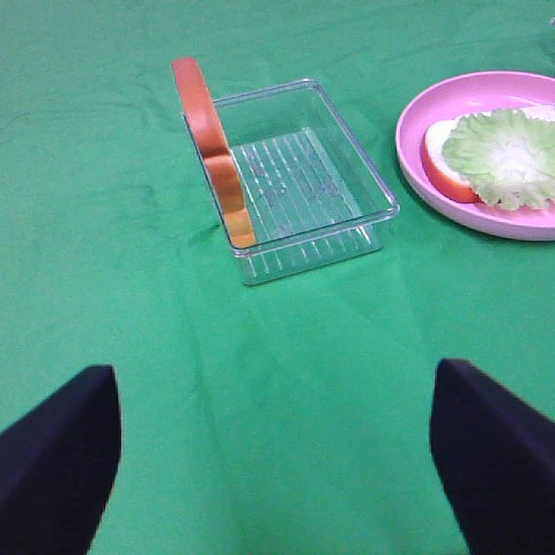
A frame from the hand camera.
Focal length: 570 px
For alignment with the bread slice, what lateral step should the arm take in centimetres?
Right: 15 cm
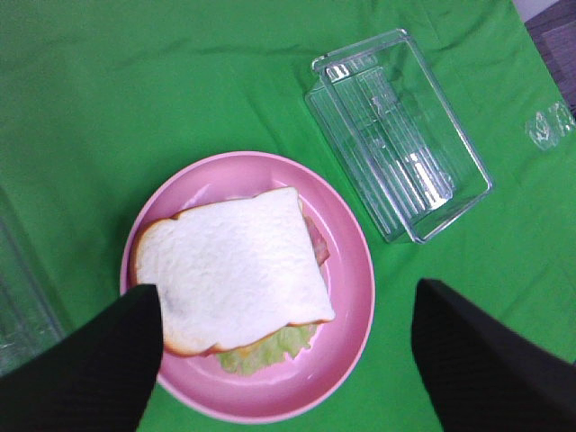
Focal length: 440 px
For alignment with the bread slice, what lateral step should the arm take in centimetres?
Left: 3 cm
